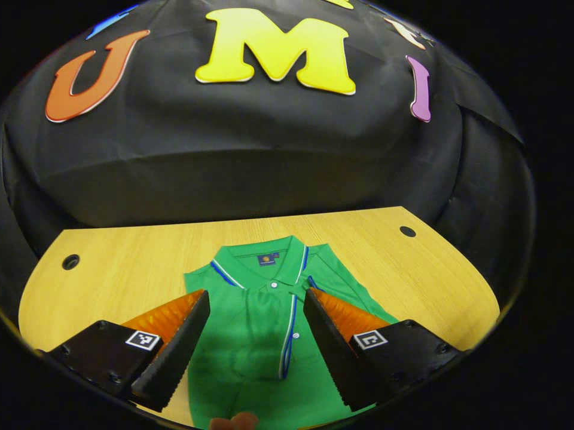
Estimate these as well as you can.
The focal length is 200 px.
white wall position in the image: no white wall visible
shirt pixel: column 260, row 334
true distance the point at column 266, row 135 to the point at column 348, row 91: 22 centimetres
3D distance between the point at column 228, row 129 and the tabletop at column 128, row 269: 34 centimetres
